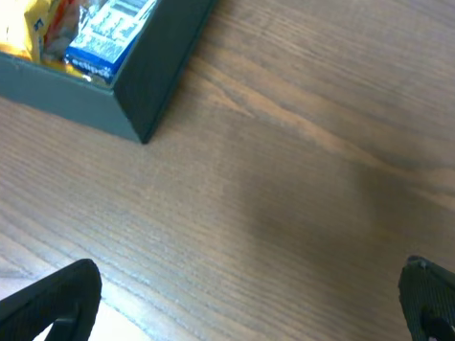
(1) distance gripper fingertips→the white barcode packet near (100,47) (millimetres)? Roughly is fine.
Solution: 172
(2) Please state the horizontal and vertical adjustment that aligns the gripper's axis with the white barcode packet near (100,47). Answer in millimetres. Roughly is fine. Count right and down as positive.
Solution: [-92, -59]
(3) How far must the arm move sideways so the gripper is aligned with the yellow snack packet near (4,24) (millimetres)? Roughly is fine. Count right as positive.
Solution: -146
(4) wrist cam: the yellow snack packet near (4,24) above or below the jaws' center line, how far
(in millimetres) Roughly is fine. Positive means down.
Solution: -72
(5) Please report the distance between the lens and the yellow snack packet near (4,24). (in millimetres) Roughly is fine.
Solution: 184
